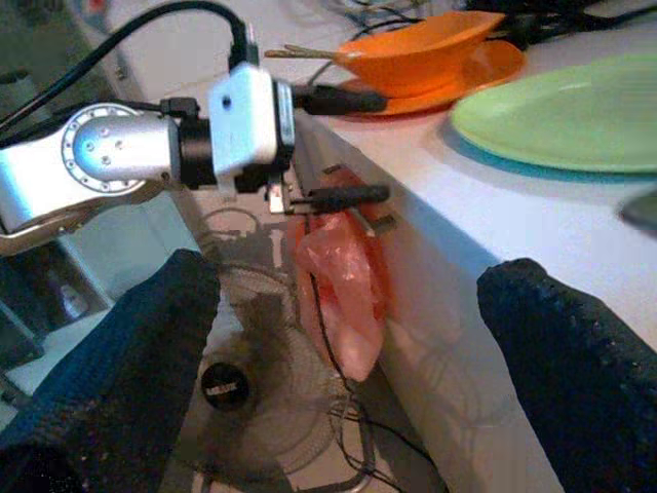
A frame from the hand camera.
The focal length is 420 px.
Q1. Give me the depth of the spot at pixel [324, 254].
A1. 50.7 centimetres.

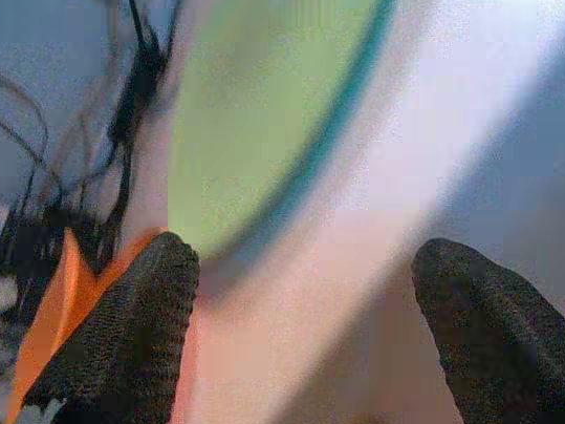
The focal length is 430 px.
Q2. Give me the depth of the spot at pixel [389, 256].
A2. 12.7 centimetres.

